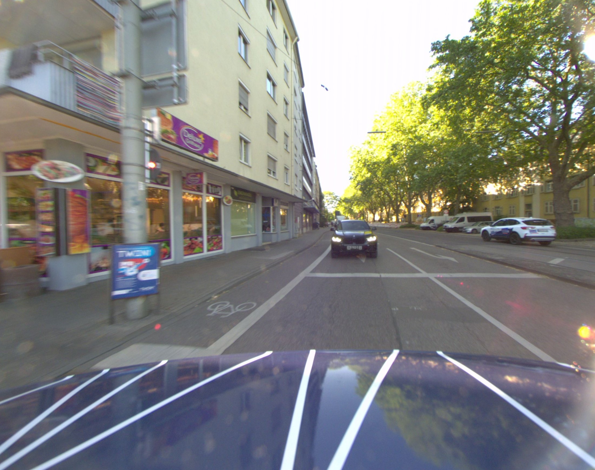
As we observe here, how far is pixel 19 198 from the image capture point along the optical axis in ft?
25.4

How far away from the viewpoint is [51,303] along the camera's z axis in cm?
529

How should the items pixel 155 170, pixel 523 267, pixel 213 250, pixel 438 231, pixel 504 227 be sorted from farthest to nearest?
1. pixel 438 231
2. pixel 504 227
3. pixel 213 250
4. pixel 523 267
5. pixel 155 170

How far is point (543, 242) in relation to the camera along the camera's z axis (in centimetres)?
1209

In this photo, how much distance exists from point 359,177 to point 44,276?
68802 mm

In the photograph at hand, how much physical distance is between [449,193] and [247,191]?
50.0 meters

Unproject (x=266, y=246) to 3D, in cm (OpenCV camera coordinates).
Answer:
(-195, 70, 1596)

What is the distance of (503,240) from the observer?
14.8 metres

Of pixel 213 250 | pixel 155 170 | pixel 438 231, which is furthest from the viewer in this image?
pixel 438 231

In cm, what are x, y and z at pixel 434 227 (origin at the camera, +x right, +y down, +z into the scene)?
(2192, -118, 3814)

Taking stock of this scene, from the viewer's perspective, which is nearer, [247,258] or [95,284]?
[95,284]

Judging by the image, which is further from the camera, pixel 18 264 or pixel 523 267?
pixel 523 267

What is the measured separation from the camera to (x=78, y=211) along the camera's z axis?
563cm

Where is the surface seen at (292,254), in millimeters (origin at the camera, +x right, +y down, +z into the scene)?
(-224, 965, 12120)

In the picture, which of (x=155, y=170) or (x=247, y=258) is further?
(x=247, y=258)

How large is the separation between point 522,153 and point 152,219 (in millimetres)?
39585

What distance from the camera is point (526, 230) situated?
515 inches

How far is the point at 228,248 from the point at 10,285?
7.02 meters

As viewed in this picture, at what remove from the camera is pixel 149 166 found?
4.33 meters

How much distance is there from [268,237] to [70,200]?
476 inches

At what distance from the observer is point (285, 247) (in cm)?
1545

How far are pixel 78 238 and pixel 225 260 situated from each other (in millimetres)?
5131

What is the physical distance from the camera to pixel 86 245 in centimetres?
594
